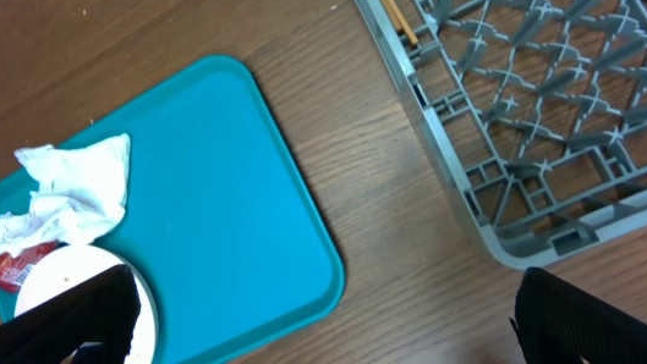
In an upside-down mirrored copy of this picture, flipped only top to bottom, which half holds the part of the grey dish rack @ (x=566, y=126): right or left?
Right.

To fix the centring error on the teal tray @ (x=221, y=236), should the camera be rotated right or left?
Left.

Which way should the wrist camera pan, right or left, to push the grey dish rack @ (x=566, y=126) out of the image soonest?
Left.

